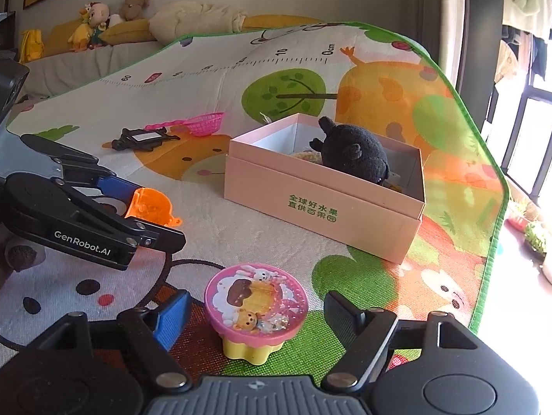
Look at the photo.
The segment joining the pink cartoon lid near x=255, y=304 and the black plush toy near x=350, y=150 has a length of 7.6 inches.
Of the pink cartoon lid and the pink cardboard box, the one in front from the camera's view is the pink cartoon lid.
The pink cartoon lid measures 2.1 inches across.
